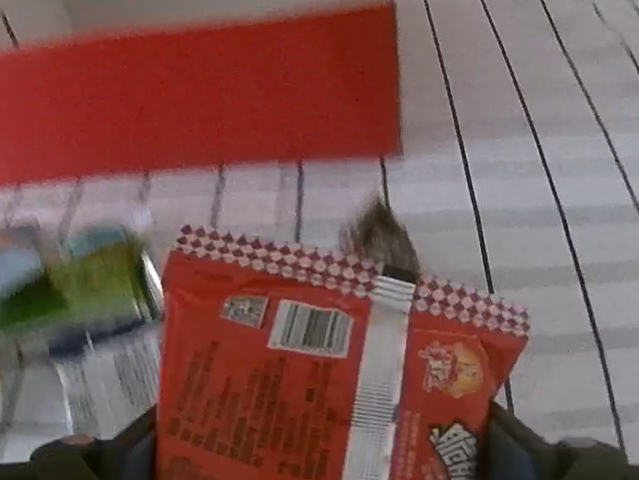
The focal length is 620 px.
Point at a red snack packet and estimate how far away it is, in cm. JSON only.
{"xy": [328, 390], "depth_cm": 10.3}
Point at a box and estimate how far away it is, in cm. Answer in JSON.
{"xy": [199, 29], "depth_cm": 26.6}
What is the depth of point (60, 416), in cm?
26.0
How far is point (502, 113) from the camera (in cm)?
36.3
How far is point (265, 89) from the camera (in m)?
0.300
